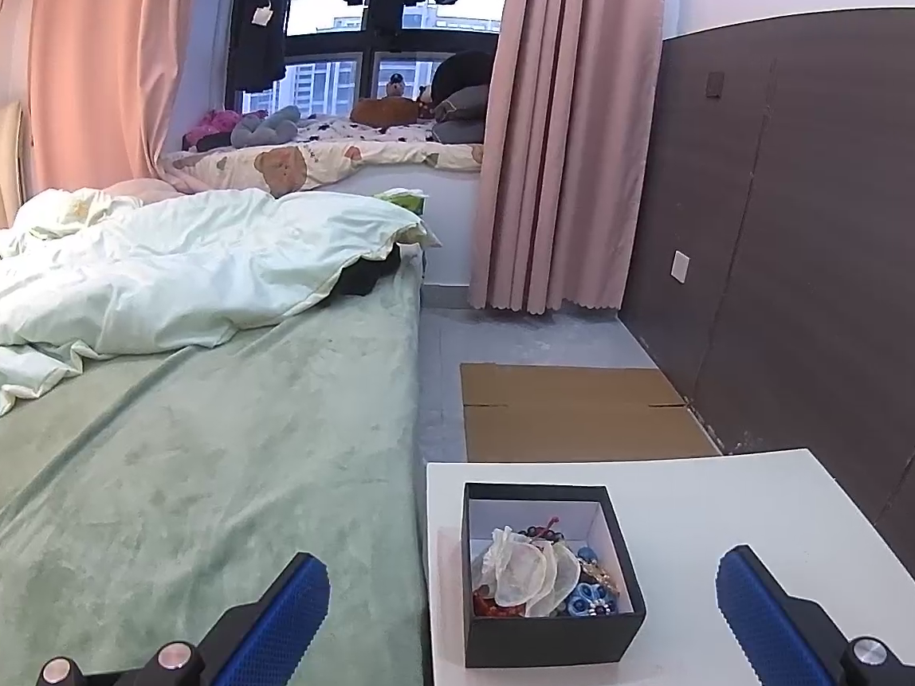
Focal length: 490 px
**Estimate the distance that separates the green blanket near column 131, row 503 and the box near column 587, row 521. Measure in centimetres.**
40.7 centimetres.

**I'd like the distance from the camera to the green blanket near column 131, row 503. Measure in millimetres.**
335 millimetres.

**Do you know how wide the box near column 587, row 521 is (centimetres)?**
11.0 centimetres.

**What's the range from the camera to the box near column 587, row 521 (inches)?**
14.7 inches.

